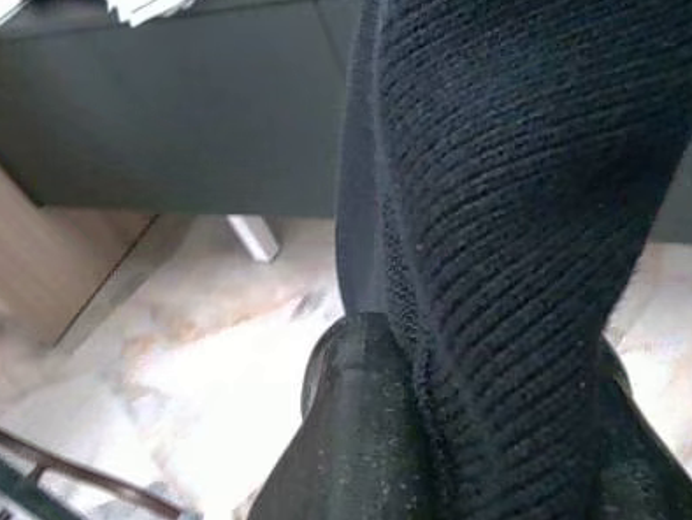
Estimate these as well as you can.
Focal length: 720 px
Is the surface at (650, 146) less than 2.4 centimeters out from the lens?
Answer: no
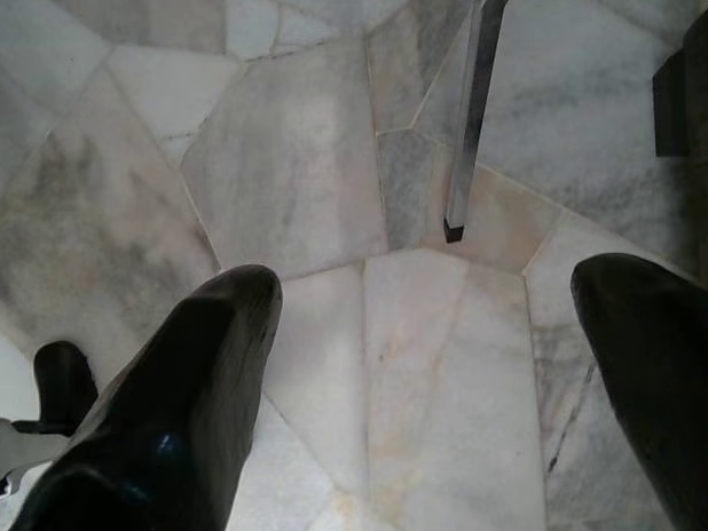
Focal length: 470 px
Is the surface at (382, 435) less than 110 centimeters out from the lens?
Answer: yes
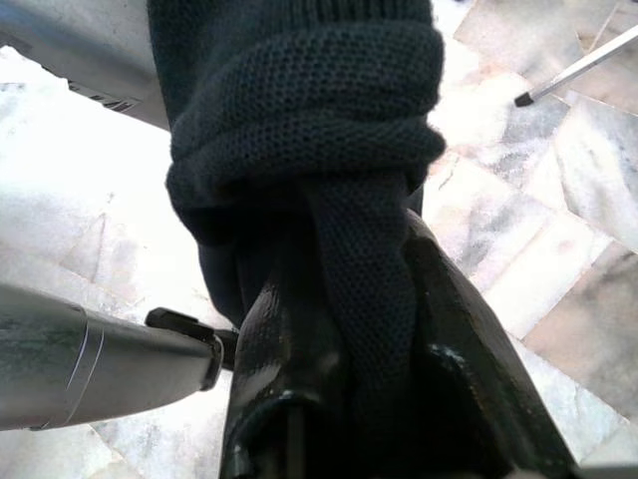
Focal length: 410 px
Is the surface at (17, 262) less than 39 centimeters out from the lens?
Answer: no
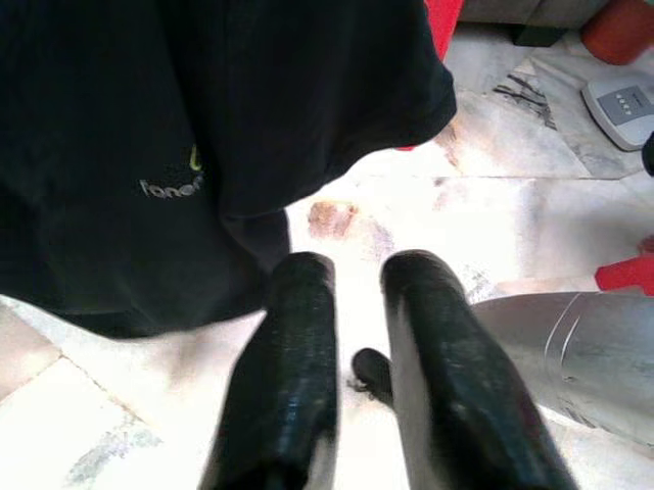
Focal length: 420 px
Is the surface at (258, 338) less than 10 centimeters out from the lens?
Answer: yes
